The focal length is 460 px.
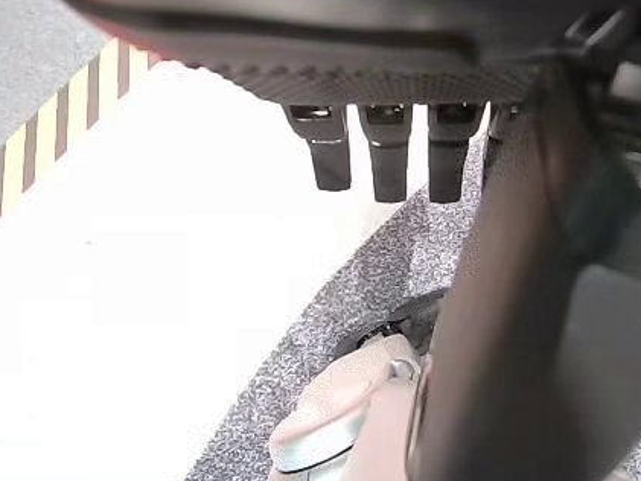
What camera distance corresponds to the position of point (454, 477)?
0.313ft

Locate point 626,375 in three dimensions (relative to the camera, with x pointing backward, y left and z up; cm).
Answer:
(-6.3, -4.6, -2.1)

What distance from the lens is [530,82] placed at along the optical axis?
65 millimetres

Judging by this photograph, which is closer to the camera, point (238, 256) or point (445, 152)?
point (445, 152)

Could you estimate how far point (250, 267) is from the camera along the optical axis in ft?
2.219

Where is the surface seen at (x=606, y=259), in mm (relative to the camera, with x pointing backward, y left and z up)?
(-54, -37, -3)

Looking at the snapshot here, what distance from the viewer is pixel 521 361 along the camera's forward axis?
7.0 cm

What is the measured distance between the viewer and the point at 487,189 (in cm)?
7.6

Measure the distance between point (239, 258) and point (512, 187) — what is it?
0.632 m

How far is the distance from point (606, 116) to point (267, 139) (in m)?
0.673

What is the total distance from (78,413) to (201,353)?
0.177 metres

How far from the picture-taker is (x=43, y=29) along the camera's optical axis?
794mm

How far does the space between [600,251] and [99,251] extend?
0.761m

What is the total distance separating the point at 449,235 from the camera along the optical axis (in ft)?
2.042

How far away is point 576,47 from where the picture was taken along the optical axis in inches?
2.14

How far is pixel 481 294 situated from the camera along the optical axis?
0.244 feet

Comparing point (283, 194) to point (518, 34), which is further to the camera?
point (283, 194)

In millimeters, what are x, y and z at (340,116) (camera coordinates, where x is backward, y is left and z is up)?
(-122, -6, 33)

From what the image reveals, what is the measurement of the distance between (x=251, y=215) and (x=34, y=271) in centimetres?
32.3

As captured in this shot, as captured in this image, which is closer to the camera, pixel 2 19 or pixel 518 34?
pixel 518 34

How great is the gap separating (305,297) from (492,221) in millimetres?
589

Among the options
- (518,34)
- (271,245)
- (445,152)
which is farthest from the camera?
(271,245)

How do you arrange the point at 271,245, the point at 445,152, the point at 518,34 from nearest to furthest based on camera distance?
1. the point at 518,34
2. the point at 445,152
3. the point at 271,245
